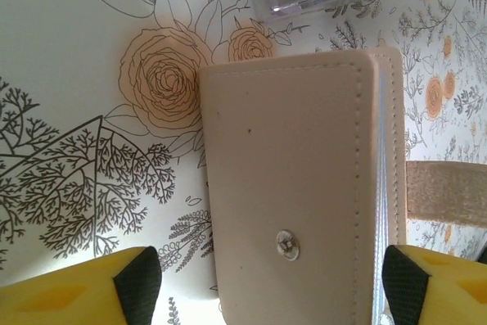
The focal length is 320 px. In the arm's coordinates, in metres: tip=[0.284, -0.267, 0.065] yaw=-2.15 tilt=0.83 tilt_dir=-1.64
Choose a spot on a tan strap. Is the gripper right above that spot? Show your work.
Tan strap: at (466, 196)
Going straight down, the gripper lands at: (185, 222)
Offset right in the image ≈ 0.053 m
Offset up in the image ≈ 0.016 m
Image right, in the arm's axes = (cos(yaw), sin(yaw)) = (cos(-2.15), sin(-2.15)) = (-0.547, -0.837)
Image up, in the arm's axes = (-sin(yaw), cos(yaw)) = (0.837, -0.547)
Move = offset right × image right + offset up × image up = 0.053 × (-0.547, -0.837) + 0.016 × (0.837, -0.547) = (-0.016, -0.053) m
New position = tip + move = (0.284, -0.267) + (-0.016, -0.053) = (0.268, -0.320) m
Length of the move = √((-0.016)² + (-0.053)²) = 0.055 m
Lined up (within 0.02 m)? 0.055 ≥ 0.02, so no
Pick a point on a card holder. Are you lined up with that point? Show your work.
Card holder: at (286, 176)
Going straight down, the gripper lands at: (185, 222)
Offset right in the image ≈ 0.007 m
Offset up in the image ≈ 0.025 m
Image right, in the arm's axes = (cos(yaw), sin(yaw)) = (cos(-2.15), sin(-2.15)) = (-0.547, -0.837)
Image up, in the arm's axes = (-sin(yaw), cos(yaw)) = (0.837, -0.547)
Move = offset right × image right + offset up × image up = 0.007 × (-0.547, -0.837) + 0.025 × (0.837, -0.547) = (0.017, -0.020) m
New position = tip + move = (0.284, -0.267) + (0.017, -0.020) = (0.301, -0.287) m
Length of the move = √(0.017² + (-0.020)²) = 0.026 m
Lined up (within 0.02 m)? 0.026 ≥ 0.02, so no
